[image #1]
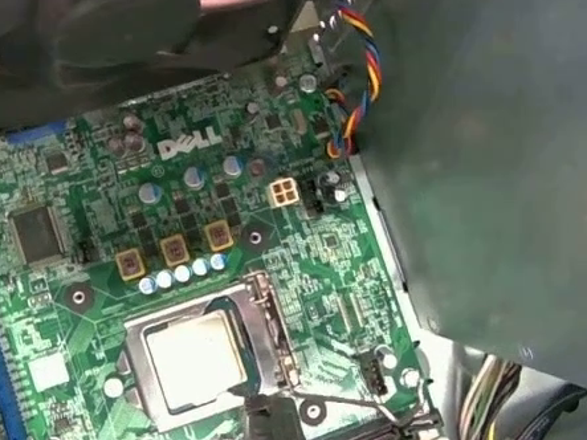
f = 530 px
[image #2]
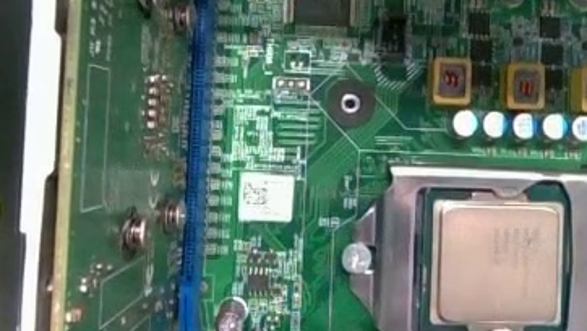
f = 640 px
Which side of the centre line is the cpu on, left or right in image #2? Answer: right
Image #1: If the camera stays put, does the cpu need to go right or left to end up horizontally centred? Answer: right
